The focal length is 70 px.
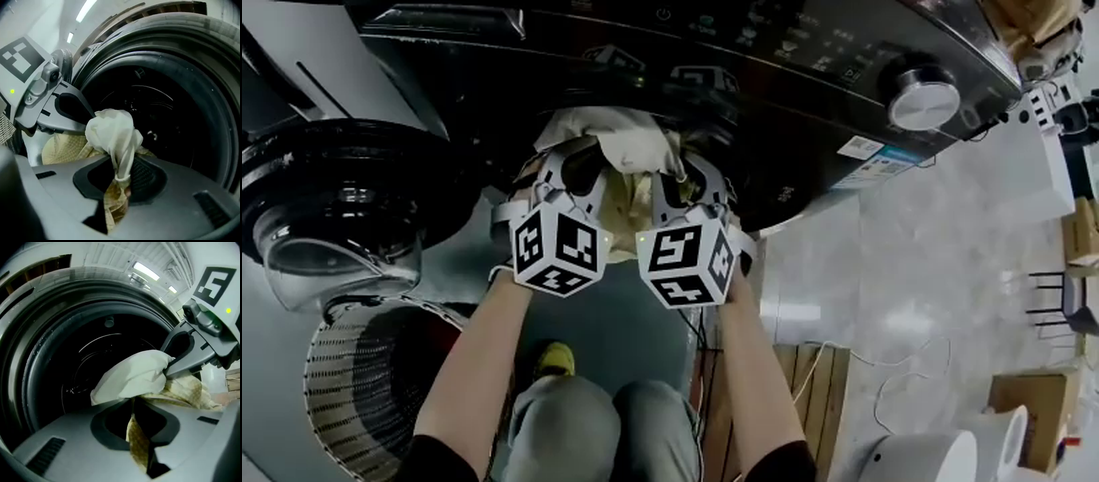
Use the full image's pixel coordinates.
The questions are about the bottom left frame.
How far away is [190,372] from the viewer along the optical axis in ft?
0.24

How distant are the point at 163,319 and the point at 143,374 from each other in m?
0.15

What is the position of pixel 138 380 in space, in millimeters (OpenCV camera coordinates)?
(30, 31, 109)

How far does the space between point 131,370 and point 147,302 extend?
5.85 inches

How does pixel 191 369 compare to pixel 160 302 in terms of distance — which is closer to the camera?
pixel 191 369

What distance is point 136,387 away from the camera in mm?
106

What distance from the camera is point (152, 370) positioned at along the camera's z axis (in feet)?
0.36

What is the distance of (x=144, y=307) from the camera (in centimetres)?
11.8

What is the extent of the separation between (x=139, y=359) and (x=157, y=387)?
0.06m

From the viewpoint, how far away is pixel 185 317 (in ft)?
0.25

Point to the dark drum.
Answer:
(89, 354)

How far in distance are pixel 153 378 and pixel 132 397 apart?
0.158 feet

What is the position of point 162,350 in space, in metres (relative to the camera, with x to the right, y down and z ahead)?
(0.089, -0.024, 0.131)

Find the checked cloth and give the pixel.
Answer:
(137,448)

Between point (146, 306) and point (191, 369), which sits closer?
point (191, 369)

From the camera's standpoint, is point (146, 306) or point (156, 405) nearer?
point (156, 405)

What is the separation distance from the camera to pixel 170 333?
4.59 inches

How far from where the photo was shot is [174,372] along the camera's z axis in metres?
0.09

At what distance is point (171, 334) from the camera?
0.11 m
